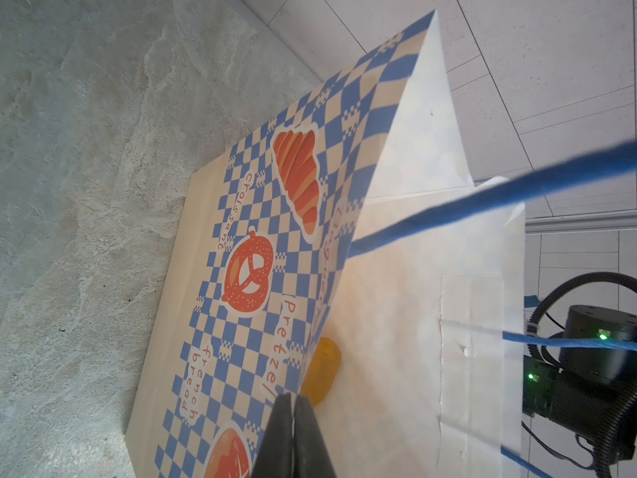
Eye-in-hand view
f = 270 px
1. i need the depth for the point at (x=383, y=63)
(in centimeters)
11.4 centimeters.
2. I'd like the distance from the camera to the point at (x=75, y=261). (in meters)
0.224 meters.
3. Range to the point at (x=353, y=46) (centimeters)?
45.0 centimeters.
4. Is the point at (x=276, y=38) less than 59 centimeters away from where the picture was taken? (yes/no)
Yes.
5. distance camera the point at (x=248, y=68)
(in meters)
0.349 meters.
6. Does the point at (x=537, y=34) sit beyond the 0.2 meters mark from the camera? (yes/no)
Yes.
